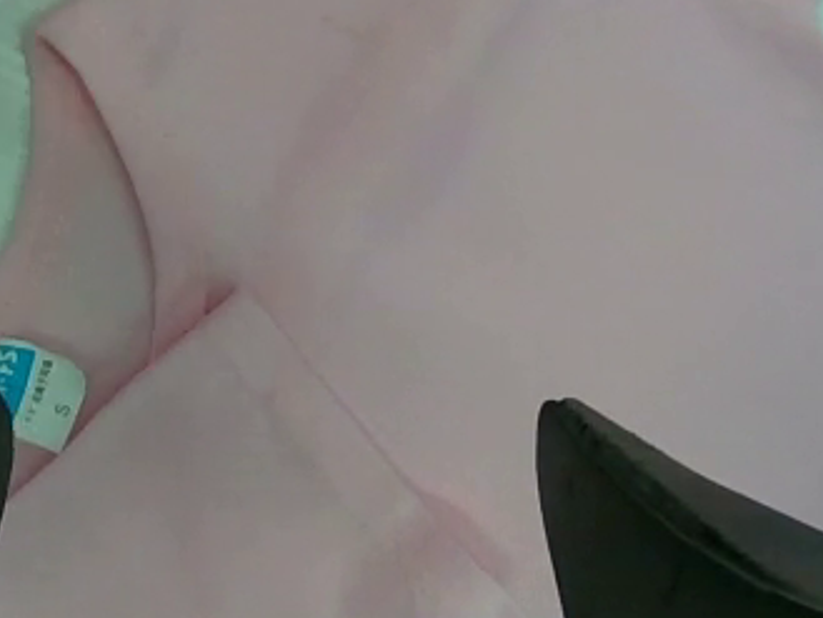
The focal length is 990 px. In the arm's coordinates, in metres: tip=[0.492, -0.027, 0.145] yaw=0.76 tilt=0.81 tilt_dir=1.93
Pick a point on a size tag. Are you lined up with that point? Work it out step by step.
Size tag: at (28, 389)
Where the gripper would land if it went straight down: (119, 296)
Gap right in the picture ≈ -0.026 m
Gap up in the picture ≈ -0.024 m
Picture right, in the arm's axes = (cos(yaw), sin(yaw)) = (cos(0.76), sin(0.76)) = (0.725, 0.689)
Picture up, in the arm's axes = (-sin(yaw), cos(yaw)) = (-0.689, 0.725)
Move = gap right * picture right + gap up * picture up = -0.026 * (0.725, 0.689) + (-0.024) * (-0.689, 0.725) = (-0.002, -0.035) m
Goal = tip + move = (0.492, -0.027) + (-0.002, -0.035) = (0.490, -0.062) m
Length of the move = sqrt((-0.002)^2 + (-0.035)^2) = 0.035 m
Lined up (within 0.02 m)? 0.035 >= 0.02, so no
